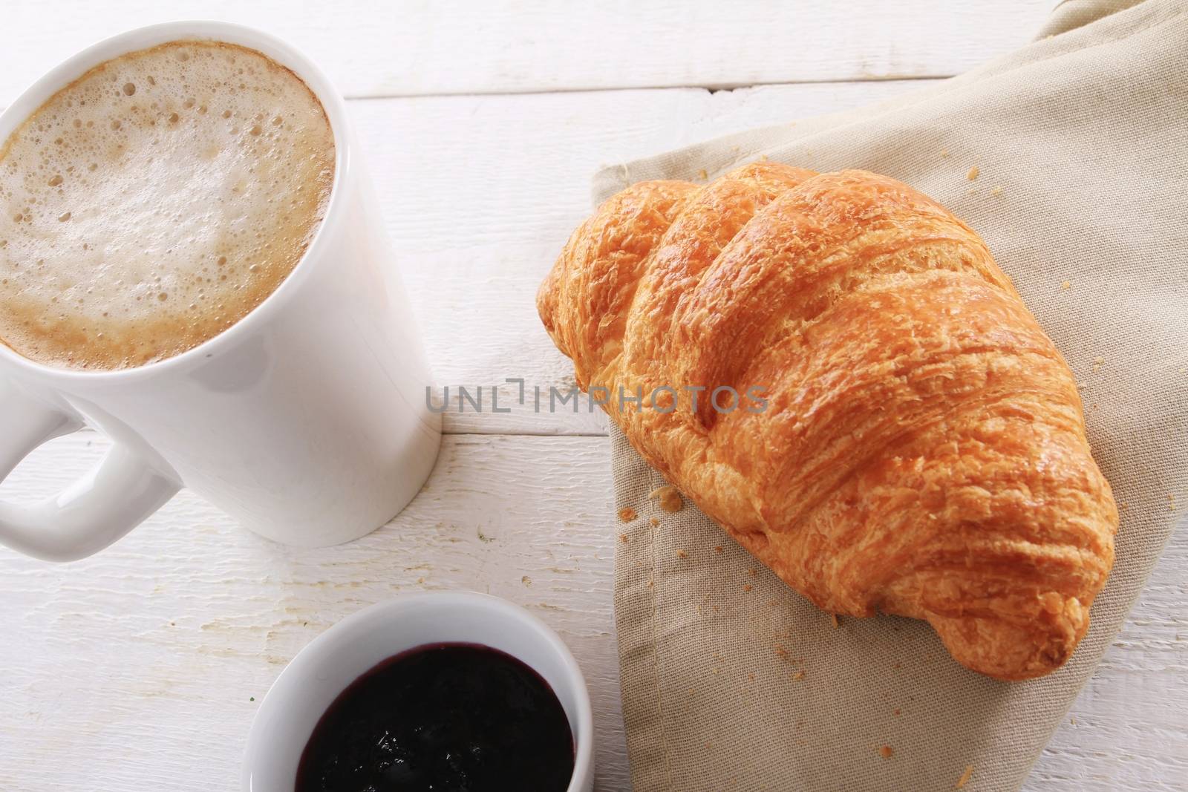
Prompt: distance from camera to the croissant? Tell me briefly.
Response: Maybe 0.266 meters.

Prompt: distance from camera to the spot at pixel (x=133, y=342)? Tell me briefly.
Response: Maybe 0.262 meters.

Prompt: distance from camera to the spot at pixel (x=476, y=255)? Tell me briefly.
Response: Maybe 0.379 meters.

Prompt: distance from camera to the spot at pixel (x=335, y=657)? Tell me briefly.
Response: Maybe 0.287 meters.

